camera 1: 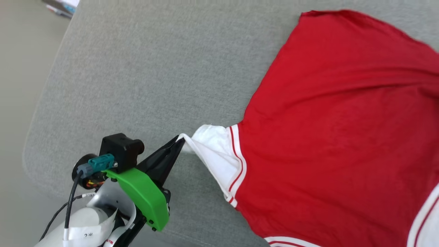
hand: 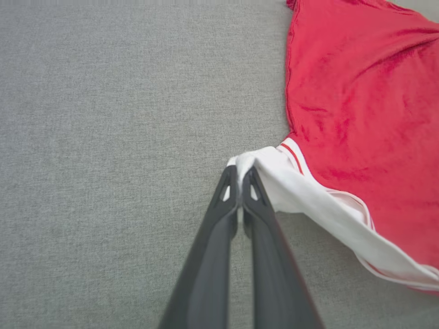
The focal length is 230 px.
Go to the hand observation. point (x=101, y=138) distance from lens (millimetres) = 198
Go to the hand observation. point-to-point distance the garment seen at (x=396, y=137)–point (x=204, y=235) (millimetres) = 239
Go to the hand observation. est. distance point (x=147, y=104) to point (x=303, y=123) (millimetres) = 149
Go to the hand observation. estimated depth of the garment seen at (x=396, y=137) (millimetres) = 213
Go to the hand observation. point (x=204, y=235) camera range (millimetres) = 69
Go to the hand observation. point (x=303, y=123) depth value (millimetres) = 207
